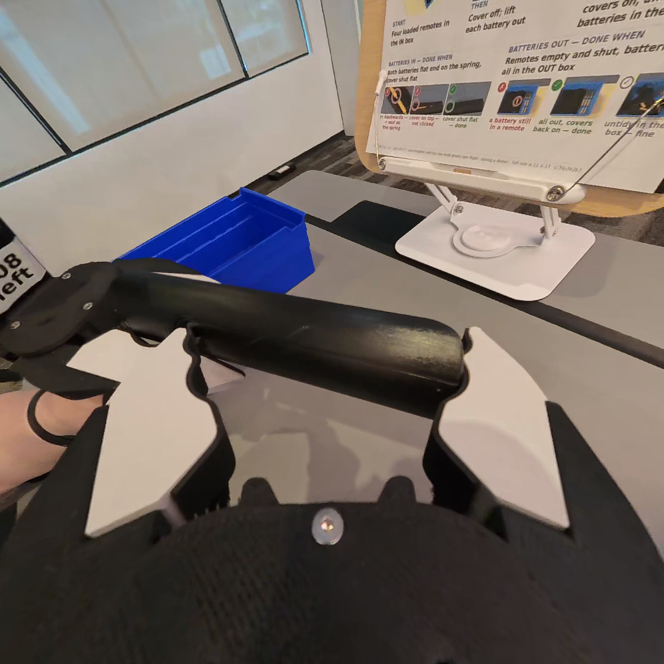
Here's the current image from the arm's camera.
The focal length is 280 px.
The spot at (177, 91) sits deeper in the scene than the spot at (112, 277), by two hundred three centimetres.
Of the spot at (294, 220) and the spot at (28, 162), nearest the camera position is the spot at (294, 220).
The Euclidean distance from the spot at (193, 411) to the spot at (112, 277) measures fifteen centimetres.
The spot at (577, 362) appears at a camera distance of twenty-eight centimetres.
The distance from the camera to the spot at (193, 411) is eight centimetres.
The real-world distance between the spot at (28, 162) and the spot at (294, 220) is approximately two hundred sixty-six centimetres.
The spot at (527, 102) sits twenty-three centimetres from the camera.
